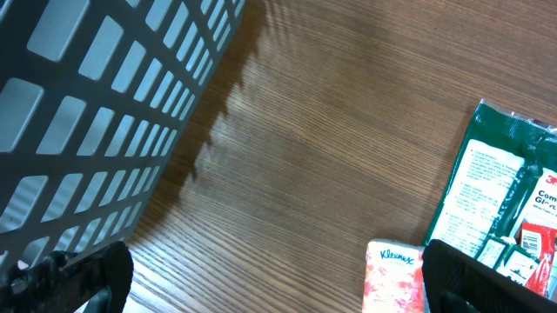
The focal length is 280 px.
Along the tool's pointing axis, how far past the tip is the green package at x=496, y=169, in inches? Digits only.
6.9
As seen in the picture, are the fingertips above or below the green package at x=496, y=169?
Below
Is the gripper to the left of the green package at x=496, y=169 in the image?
Yep
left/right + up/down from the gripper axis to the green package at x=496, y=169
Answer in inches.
right 8.5 and down 2.4
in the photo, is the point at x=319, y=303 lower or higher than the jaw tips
Lower
